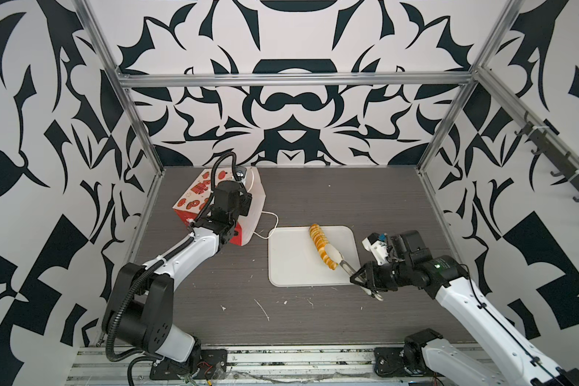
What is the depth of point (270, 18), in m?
0.824
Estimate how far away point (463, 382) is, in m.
0.536
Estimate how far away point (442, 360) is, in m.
0.589
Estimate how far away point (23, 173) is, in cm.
61.1
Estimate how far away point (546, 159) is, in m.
0.666
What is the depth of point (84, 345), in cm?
80.3
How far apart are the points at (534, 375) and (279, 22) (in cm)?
96.1
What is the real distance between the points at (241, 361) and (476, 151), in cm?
100.0
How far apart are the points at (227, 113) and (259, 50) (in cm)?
27.6
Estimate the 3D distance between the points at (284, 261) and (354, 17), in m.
0.783
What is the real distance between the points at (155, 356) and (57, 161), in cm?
57.6
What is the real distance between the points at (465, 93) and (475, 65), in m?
0.094
